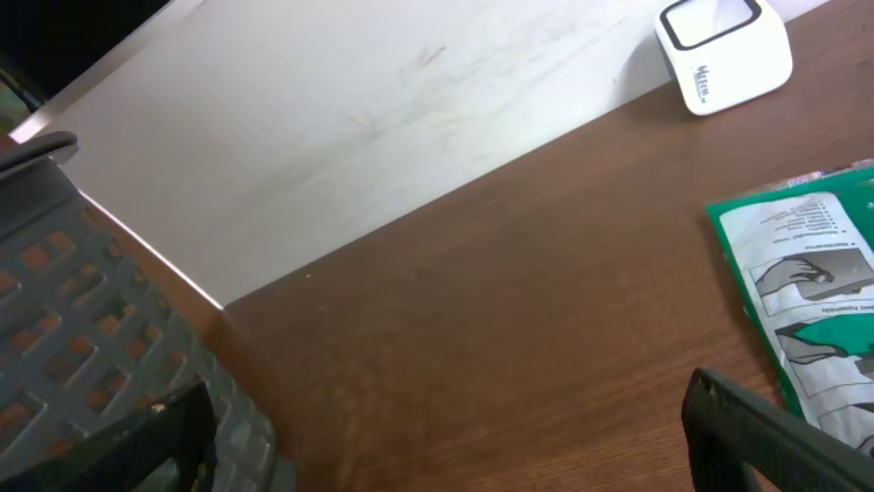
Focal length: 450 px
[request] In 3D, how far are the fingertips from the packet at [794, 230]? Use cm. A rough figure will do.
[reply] 28
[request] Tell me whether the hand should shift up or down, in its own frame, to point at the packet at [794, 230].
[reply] down
